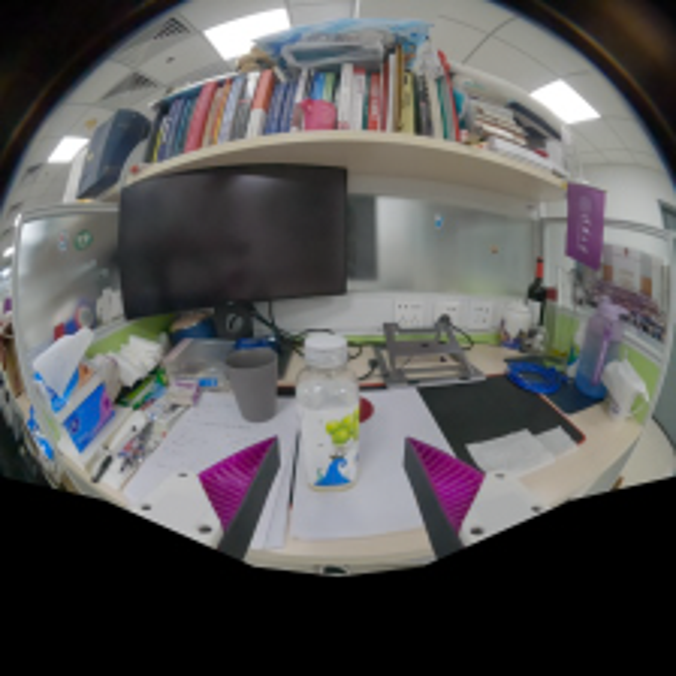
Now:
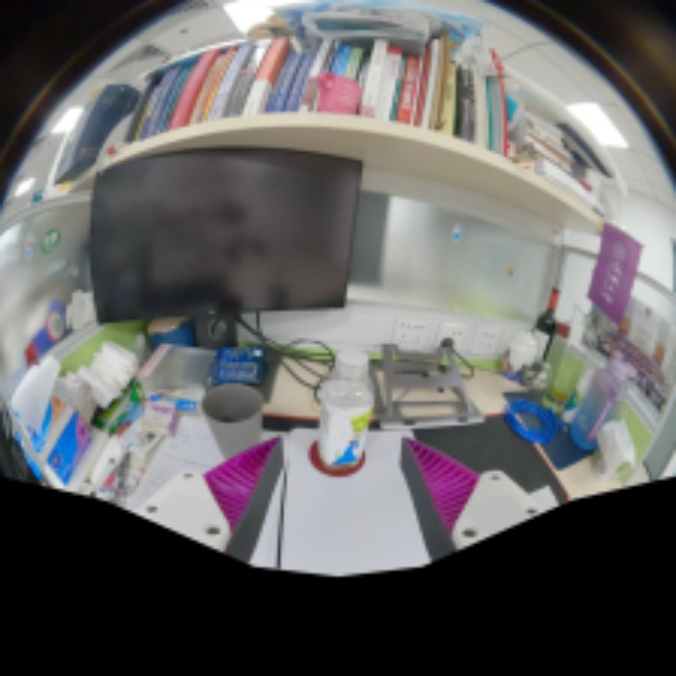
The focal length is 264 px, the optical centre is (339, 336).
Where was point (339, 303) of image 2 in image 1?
[341, 291]
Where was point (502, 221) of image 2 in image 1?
[478, 205]
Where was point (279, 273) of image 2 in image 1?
[286, 266]
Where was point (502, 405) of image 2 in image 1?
[503, 368]
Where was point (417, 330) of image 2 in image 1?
[415, 311]
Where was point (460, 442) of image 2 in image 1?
[463, 396]
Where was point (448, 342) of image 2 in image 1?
[444, 318]
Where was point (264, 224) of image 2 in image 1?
[270, 226]
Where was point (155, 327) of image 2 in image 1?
[177, 325]
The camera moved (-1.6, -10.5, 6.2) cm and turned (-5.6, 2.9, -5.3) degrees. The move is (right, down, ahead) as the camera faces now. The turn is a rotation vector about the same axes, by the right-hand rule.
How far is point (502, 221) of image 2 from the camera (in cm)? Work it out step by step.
In image 1: (478, 205)
Lens distortion: too large to triangulate
Estimated depth: about 54.7 cm
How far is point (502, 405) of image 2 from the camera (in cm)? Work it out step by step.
In image 1: (503, 368)
Lens distortion: too large to triangulate
Estimated depth: about 52.5 cm
